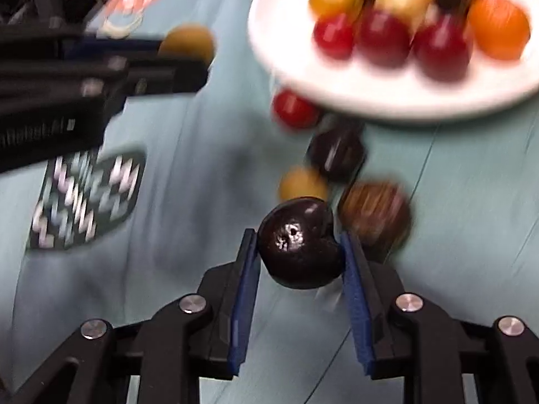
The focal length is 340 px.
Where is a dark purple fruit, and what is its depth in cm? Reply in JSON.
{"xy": [300, 243], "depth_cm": 10.8}
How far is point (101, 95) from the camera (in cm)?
8.0
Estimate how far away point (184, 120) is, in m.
0.259
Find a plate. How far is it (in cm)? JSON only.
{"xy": [296, 51], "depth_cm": 24.8}
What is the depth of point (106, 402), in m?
0.047
